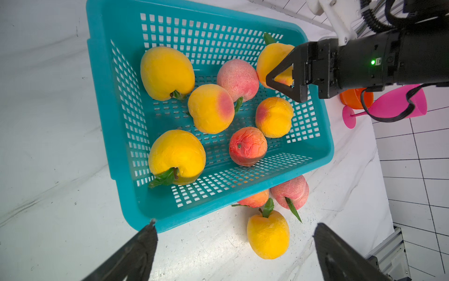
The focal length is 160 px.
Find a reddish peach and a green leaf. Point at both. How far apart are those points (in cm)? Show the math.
Reddish peach: pixel (248, 146), depth ≈ 26.6 cm
Green leaf: pixel (287, 199), depth ≈ 30.9 cm
Gap in the image plane ≈ 12.7 cm
Depth gap = 30.9 − 26.6 = 4.3 cm
Total distance = √(gap in the image plane² + depth gap²) = √(12.7² + 4.3²) = 13.4 cm
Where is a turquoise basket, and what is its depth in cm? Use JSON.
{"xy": [215, 34], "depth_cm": 26.6}
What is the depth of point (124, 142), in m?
0.162
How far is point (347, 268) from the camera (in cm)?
6.6
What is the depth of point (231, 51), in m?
0.308
